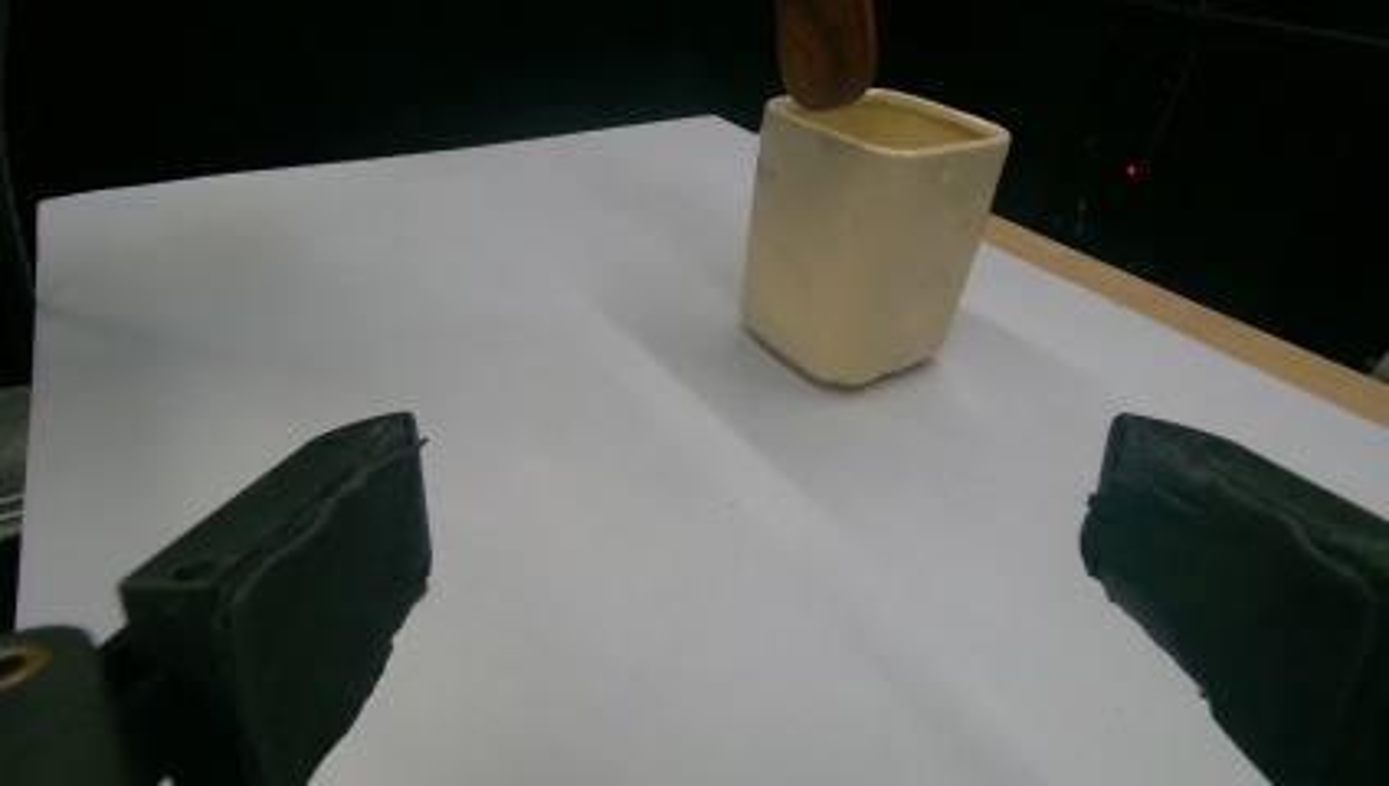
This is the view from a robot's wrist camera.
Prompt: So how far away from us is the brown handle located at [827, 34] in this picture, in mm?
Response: ~250 mm

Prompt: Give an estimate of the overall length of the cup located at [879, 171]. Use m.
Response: ~0.137 m

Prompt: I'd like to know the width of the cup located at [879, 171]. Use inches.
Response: ~3.7 in

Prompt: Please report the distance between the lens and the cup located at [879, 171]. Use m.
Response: ~0.259 m

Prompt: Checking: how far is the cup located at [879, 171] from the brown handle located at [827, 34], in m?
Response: ~0.051 m

